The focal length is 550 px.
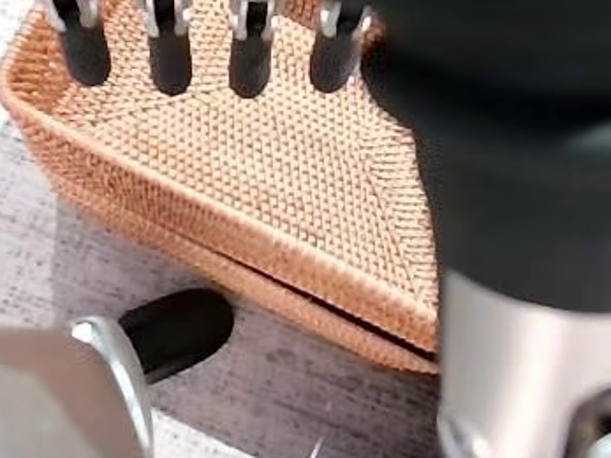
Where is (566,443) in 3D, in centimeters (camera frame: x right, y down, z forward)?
(3.7, 3.1, 8.4)

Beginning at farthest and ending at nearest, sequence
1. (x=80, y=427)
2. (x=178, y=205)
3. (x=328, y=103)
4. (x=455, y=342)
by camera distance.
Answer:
(x=328, y=103), (x=178, y=205), (x=80, y=427), (x=455, y=342)

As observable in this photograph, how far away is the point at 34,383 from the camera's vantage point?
0.478 ft

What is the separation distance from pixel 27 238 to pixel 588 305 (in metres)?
0.534

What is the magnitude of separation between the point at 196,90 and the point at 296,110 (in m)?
0.087

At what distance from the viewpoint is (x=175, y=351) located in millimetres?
505

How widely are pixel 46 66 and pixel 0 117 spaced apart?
0.677 feet

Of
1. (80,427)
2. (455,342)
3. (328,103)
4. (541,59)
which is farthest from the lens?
(328,103)

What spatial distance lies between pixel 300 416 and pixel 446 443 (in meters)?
0.473

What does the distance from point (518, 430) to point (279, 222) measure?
0.363m

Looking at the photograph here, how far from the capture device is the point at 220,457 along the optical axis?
0.509 m

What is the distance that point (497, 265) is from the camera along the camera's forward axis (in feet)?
0.250

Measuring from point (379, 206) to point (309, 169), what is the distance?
0.066m

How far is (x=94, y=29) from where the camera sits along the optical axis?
0.133 meters

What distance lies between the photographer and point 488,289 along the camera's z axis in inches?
3.12

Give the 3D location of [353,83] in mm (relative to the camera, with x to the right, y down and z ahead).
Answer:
(39, -126, 491)

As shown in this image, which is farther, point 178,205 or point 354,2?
point 178,205

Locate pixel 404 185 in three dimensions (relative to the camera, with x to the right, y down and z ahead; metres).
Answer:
(0.081, -0.037, 0.480)

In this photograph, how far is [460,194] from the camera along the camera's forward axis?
0.073 meters

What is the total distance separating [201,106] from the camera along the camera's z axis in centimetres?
45.9

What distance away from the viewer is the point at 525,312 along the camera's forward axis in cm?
7.8

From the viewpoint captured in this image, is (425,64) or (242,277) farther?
(242,277)
